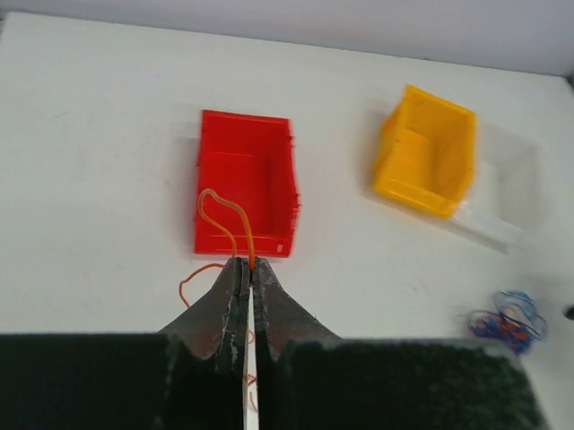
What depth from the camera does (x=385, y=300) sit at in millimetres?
518

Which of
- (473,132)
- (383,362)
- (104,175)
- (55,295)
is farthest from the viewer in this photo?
(473,132)

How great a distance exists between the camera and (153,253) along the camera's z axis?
0.468 meters

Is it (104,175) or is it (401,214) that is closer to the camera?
(104,175)

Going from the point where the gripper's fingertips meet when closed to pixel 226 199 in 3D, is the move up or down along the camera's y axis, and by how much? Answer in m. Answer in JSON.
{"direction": "up", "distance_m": 0.041}

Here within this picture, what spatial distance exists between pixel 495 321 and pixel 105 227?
52.9 cm

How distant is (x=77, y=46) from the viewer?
0.591 m

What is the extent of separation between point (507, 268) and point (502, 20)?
1.567 feet

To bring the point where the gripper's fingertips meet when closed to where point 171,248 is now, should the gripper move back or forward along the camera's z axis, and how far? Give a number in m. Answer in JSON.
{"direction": "forward", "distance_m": 0.328}

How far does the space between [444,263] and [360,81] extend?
35.4cm

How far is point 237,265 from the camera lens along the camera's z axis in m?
0.128

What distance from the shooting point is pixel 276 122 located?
0.513m

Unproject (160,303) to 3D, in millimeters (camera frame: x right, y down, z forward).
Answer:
(-147, 103, 443)

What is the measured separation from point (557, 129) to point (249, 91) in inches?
23.47

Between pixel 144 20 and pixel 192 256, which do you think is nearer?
pixel 192 256

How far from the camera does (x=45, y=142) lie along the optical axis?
499mm

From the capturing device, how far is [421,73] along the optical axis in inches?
30.17

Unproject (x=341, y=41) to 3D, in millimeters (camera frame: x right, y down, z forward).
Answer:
(102, -330, 750)

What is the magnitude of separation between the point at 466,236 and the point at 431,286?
0.112m

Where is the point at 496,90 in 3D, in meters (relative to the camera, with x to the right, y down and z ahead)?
(0.410, -0.246, 0.795)

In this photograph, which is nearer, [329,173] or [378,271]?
[378,271]

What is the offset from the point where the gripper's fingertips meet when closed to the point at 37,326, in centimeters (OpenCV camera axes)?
(-25.8, 10.1, 25.0)

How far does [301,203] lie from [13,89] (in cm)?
44.6

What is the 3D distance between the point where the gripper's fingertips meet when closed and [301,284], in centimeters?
35.9

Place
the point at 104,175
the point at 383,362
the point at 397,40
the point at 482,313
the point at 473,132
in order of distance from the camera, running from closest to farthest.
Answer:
the point at 383,362, the point at 104,175, the point at 482,313, the point at 473,132, the point at 397,40

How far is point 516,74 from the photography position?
83.7 centimetres

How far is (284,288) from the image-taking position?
0.491 meters
